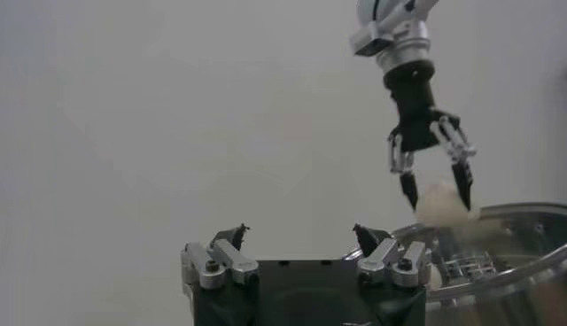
**Question:** How far from the camera would you say the cream-white baozi at (440, 205) is?
A: 172 millimeters B: 343 millimeters
**Answer:** B

**Question:** How far back from the lens is the spot at pixel (337, 210)?
A: 659 millimeters B: 331 millimeters
**Answer:** A

**Question:** How far from the camera would you say the spot at pixel (539, 127) is?
A: 1258 millimeters B: 818 millimeters
**Answer:** B

**Question:** Could you estimate how far the spot at pixel (77, 122) is from the camera?
A: 308 millimeters B: 1075 millimeters C: 576 millimeters
**Answer:** C

